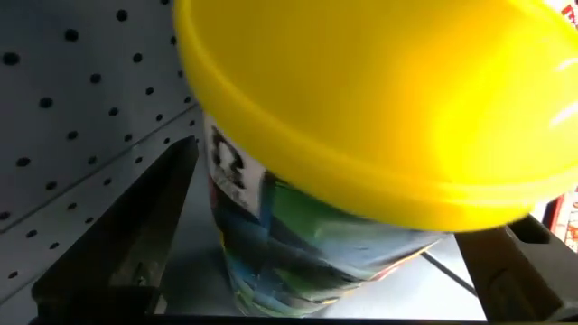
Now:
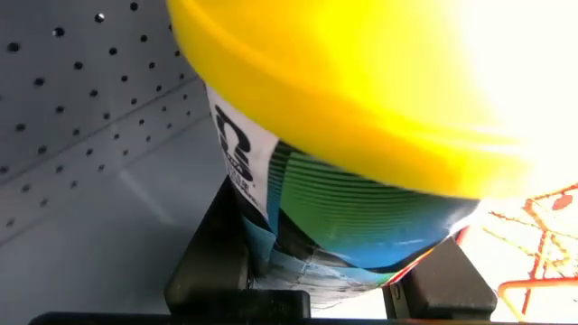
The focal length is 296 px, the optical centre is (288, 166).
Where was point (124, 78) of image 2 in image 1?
[149, 91]
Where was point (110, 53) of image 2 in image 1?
[134, 61]
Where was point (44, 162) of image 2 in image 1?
[56, 199]
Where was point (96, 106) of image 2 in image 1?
[116, 127]
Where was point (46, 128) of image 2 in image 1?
[57, 158]
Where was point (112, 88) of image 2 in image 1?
[135, 103]
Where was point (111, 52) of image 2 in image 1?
[135, 60]
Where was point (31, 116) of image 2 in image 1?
[38, 145]
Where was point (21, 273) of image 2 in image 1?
out of view
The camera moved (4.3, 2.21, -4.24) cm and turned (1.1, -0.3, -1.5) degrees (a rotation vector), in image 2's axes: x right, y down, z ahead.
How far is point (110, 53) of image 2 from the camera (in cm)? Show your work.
Same point in image 1: (134, 61)
Lens distortion: small
Corrected for the turn = (134, 61) rotated by (-1.1, 0.3, 1.5) degrees = (140, 64)
Shift in x = 140 − 110 = 30 px
Pixels from centre = 140 − 288 = -148 px
Depth = (focal length × move right − pixels from centre × move ahead) ÷ shift = (296 × 4.3 − (-148) × (-4.24)) ÷ 30 = (1272.8 − 627.52) ÷ 30 = 645.28 ÷ 30 = 21.5 cm
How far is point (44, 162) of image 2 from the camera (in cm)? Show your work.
Same point in image 1: (56, 199)
Lens distortion: small
Corrected for the turn = (56, 199) rotated by (-1.1, 0.3, 1.5) degrees = (57, 199)
Shift in y = 199 − 162 = 37 px
Pixels from centre = 199 − 166 = 33 px
Depth = (focal length × move down − pixels from centre × move ahead) ÷ shift = (296 × 2.21 − 33 × (-4.24)) ÷ 37 = (654.16 − (-139.92)) ÷ 37 = 794.08 ÷ 37 = 21.5 cm
